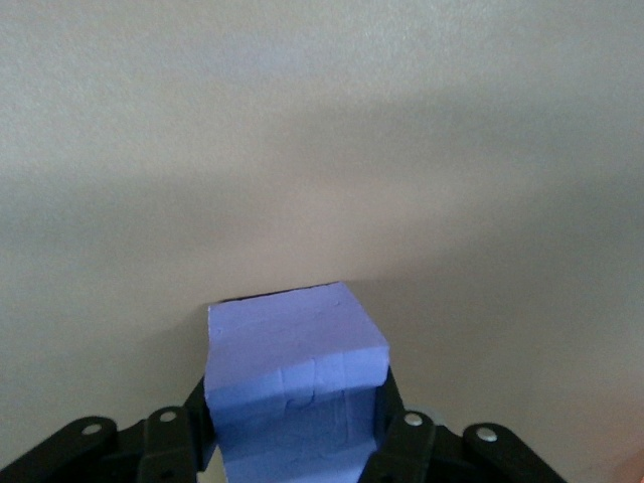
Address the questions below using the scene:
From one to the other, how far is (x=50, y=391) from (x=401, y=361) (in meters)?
0.17

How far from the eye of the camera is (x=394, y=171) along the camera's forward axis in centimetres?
16.7

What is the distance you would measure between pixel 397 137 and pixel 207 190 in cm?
8.1

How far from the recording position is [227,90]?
147mm

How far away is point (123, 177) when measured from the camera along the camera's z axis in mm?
151

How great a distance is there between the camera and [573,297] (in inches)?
7.94

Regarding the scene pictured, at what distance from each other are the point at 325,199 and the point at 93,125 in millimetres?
93

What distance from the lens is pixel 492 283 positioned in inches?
7.54

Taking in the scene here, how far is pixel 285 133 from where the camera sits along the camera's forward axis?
6.11 inches

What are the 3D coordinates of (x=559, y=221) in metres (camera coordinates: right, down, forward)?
(0.113, -0.012, 0.186)

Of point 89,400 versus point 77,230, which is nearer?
point 77,230

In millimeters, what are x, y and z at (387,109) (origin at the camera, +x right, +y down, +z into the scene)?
(25, -55, 158)

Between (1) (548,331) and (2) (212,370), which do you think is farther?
(1) (548,331)

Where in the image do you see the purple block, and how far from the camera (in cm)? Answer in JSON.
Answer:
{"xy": [291, 366], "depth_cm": 11.9}

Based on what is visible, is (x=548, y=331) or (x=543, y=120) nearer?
(x=543, y=120)

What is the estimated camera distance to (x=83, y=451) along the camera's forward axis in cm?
9.6

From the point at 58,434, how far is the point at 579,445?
0.28m

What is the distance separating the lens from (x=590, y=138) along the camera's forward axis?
175mm
